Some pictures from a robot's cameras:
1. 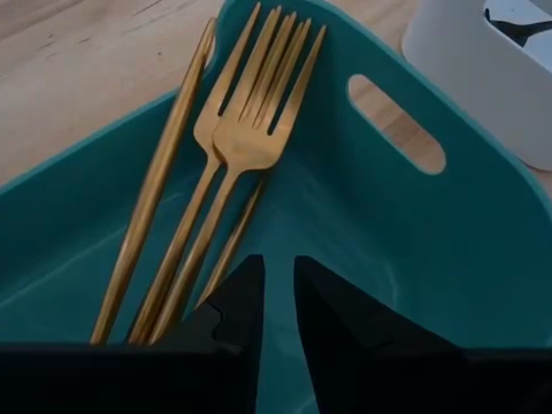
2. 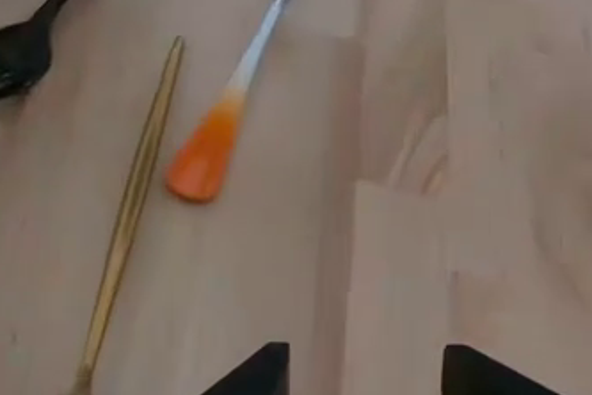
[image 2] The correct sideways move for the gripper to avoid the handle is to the right.
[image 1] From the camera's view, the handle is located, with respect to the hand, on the left.
